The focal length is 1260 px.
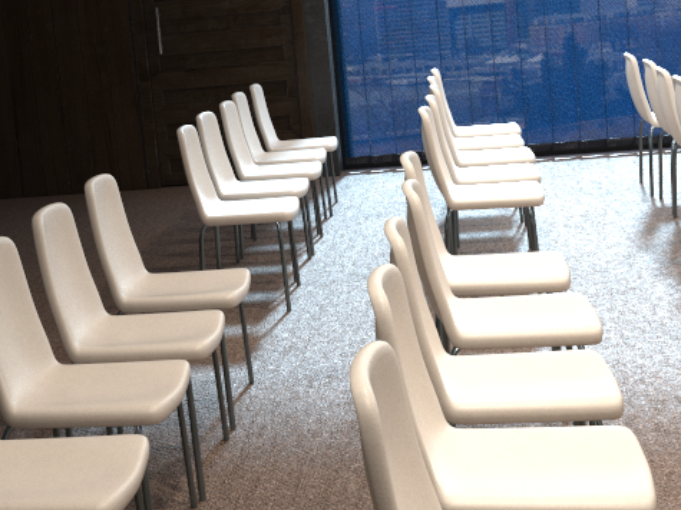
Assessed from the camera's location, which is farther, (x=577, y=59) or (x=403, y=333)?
(x=577, y=59)

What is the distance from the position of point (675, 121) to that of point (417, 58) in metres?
3.41

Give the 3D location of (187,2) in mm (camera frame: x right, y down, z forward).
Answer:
(-1223, -2026, 9885)

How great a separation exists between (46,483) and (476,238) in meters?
4.71

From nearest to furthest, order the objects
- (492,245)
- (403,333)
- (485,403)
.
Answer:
(403,333)
(485,403)
(492,245)

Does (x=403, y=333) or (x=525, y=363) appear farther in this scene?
(x=525, y=363)

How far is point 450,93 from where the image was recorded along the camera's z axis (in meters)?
10.1

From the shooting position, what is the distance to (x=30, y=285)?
7034 mm

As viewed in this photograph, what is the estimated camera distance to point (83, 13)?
9943 millimetres

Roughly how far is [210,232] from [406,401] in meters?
5.89

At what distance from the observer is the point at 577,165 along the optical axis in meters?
9.64

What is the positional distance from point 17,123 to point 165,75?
4.35 ft

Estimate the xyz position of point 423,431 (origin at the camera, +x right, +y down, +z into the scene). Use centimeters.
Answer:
(18, 39, 290)

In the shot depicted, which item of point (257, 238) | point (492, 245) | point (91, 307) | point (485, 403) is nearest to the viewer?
point (485, 403)

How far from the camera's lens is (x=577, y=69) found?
32.6 ft

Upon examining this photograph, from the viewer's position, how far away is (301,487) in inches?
157

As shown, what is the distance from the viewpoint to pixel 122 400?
11.2 feet

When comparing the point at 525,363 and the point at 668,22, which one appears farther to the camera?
the point at 668,22

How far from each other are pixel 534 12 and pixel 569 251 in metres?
3.58

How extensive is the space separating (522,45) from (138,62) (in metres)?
3.06

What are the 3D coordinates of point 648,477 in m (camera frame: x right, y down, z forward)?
(0.62, 0.45, 2.72)

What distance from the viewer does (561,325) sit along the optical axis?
150 inches

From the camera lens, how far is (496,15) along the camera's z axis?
32.5 feet
